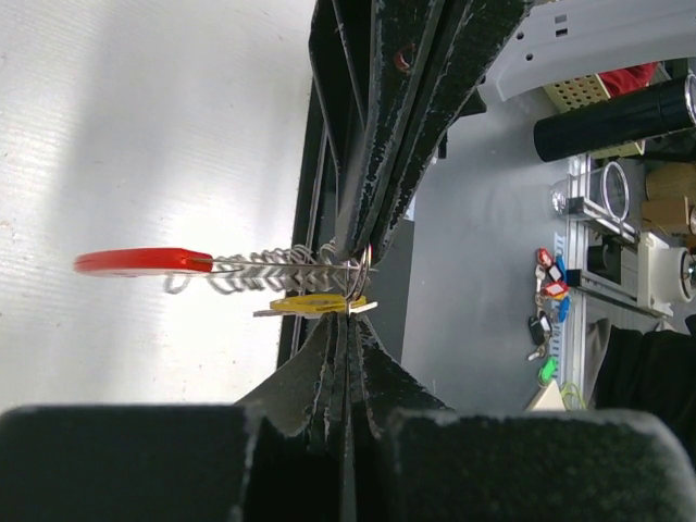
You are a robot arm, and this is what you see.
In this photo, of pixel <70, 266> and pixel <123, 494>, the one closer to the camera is pixel <123, 494>.
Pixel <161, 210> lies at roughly 366 mm from the camera.
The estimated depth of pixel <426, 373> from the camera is 547 mm.
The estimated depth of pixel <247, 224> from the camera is 412 mm.
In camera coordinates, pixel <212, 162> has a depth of 395 mm.
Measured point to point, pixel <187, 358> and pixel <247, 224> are 122 mm apart.
